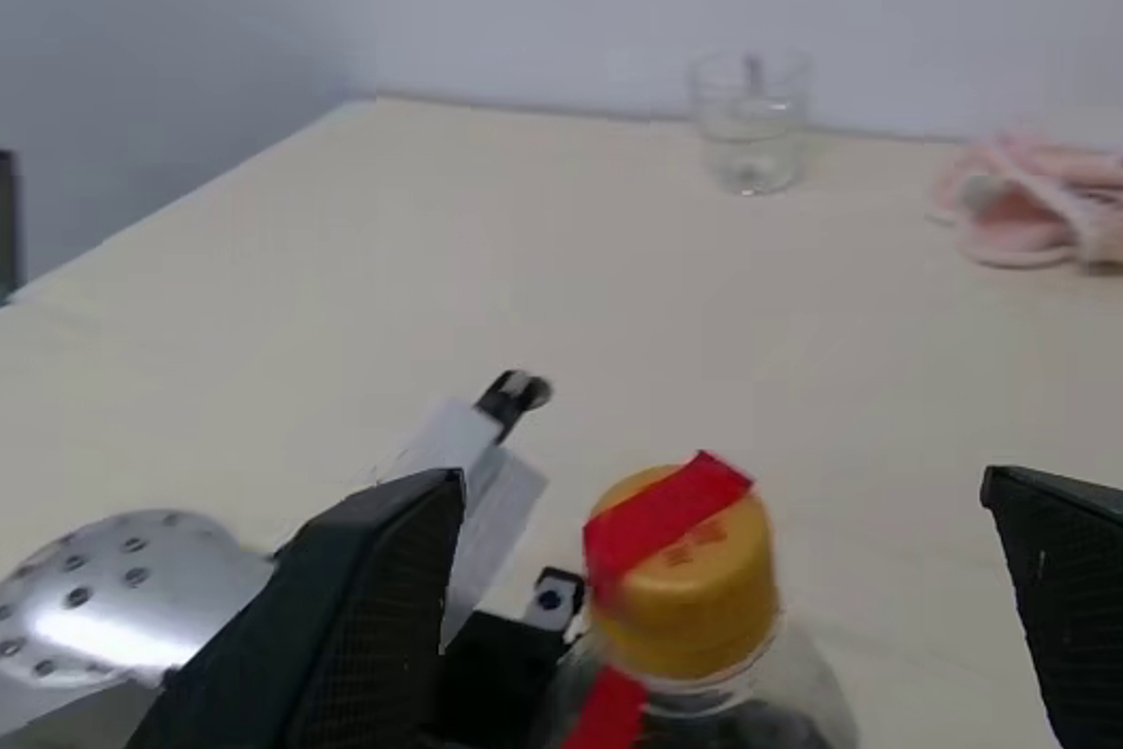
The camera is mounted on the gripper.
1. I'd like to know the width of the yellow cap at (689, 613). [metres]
0.029 meters
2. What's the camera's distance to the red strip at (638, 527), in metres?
0.127 meters
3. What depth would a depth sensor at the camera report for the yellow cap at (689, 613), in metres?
0.121 meters
